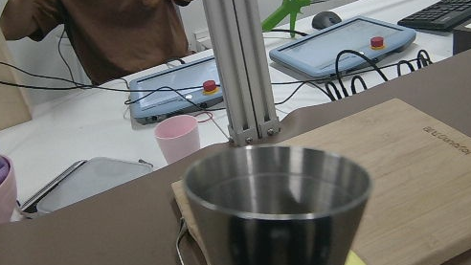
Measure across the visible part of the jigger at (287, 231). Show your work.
True span ≈ 4.9 cm
Endpoints: (199, 231), (355, 231)
Apparent span = 355 - 199 = 156 px
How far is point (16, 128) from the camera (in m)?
1.07
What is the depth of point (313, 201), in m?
0.17
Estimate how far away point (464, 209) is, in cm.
41.4
